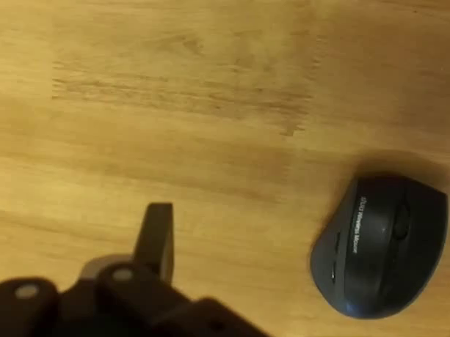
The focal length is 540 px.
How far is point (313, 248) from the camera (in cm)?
33.1
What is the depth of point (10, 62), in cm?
28.0
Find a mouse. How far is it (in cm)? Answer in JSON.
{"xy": [373, 253], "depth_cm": 29.8}
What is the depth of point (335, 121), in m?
0.29
